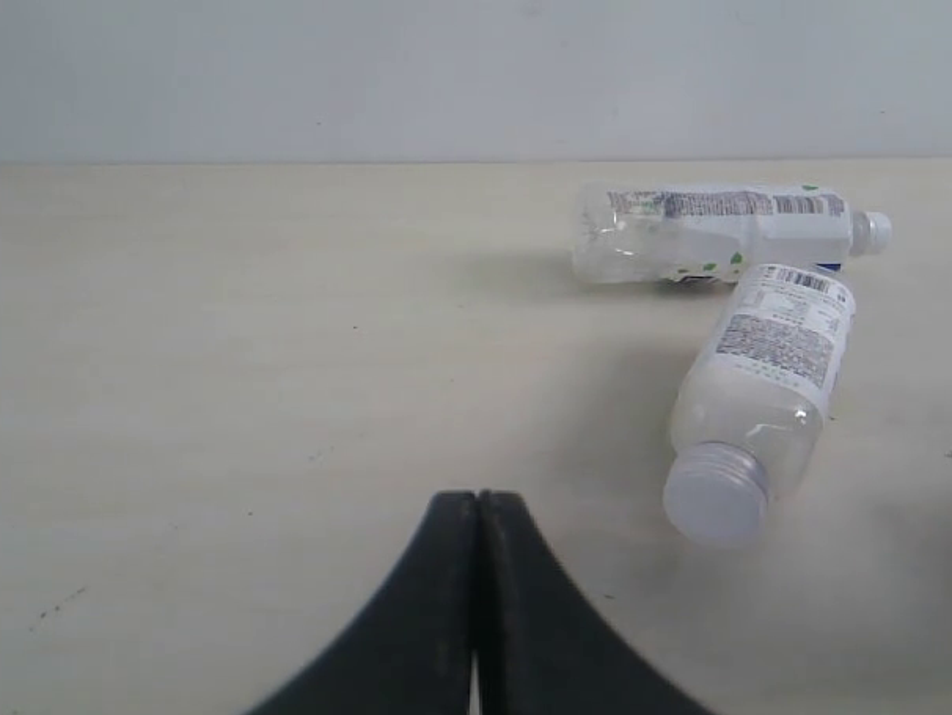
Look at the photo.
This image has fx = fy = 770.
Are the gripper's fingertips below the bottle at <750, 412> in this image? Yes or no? Yes.
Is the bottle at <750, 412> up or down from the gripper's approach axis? It's down.
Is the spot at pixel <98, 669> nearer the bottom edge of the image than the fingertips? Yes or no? Yes.
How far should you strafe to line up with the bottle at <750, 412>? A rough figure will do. Around 11 centimetres to the right.
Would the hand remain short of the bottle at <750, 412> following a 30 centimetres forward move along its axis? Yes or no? No.
